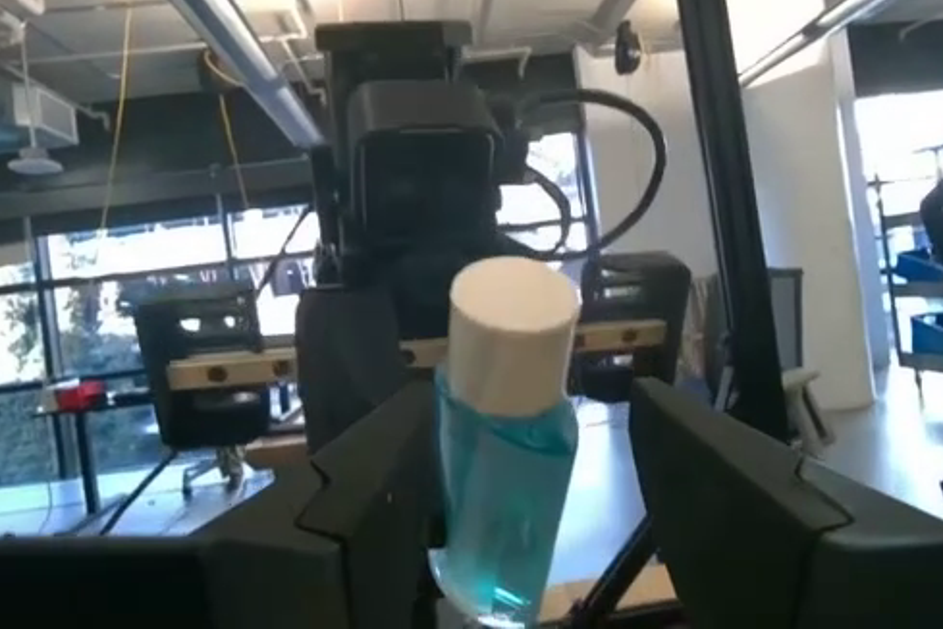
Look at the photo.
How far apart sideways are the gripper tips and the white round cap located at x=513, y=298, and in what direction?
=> It comes to 0.5 cm to the left.
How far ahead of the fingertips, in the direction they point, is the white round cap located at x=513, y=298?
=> About 0.7 cm.
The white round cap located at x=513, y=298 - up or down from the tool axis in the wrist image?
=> Up, in the camera frame.
